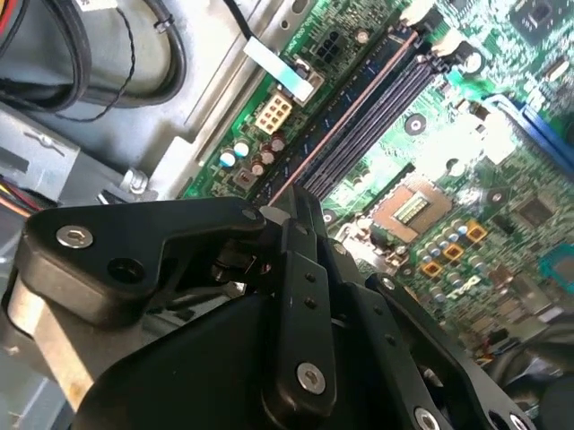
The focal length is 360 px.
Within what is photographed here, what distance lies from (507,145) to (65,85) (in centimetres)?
23.6

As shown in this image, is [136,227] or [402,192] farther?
[402,192]

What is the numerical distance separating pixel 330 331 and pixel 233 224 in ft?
0.134

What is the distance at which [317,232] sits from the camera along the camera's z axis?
129 millimetres

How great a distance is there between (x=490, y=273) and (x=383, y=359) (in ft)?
0.711

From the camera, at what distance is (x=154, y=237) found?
0.260 feet

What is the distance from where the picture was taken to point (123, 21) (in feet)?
0.579

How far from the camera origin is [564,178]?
21.1 cm

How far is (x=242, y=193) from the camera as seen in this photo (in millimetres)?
213

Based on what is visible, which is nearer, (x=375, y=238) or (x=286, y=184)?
(x=286, y=184)

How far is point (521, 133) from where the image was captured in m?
0.196

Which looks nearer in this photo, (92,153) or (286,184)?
(286,184)

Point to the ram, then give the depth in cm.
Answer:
(345,116), 15.4 cm

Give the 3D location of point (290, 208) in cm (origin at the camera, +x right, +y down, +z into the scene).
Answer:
(0.1, -0.2, 13.8)

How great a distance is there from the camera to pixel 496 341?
0.815 ft

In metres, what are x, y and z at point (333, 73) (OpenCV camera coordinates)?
(0.023, -0.070, 0.175)

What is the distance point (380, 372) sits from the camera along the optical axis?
0.071 meters

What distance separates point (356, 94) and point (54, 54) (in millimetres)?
155
